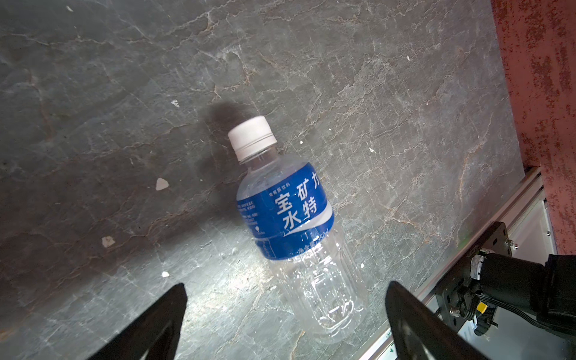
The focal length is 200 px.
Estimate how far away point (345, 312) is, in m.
0.143
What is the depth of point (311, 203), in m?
0.132
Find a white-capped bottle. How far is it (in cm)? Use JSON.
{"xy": [285, 208], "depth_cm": 12.6}
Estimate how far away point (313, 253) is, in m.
0.135
